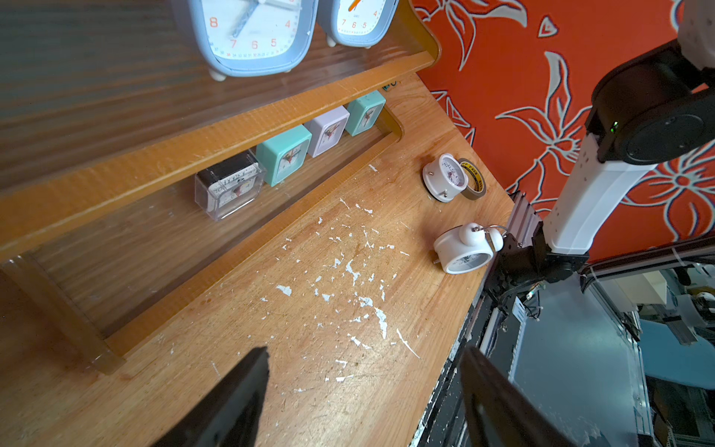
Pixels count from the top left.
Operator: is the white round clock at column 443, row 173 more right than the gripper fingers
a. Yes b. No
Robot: a
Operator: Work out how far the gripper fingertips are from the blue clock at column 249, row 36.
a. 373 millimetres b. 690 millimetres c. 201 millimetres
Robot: c
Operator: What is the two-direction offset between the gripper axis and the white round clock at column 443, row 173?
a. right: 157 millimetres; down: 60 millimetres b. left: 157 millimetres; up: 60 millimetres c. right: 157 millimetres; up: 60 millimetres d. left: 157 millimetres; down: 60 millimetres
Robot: a
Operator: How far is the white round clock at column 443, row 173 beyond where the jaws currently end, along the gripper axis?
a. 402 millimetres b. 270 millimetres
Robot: a
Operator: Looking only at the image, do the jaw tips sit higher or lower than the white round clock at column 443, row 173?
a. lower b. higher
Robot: a
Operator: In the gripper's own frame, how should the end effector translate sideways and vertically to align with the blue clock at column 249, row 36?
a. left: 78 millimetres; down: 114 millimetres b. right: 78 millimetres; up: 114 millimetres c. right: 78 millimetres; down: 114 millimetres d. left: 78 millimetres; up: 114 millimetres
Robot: d
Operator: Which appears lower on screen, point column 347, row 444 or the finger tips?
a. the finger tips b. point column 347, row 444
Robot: b
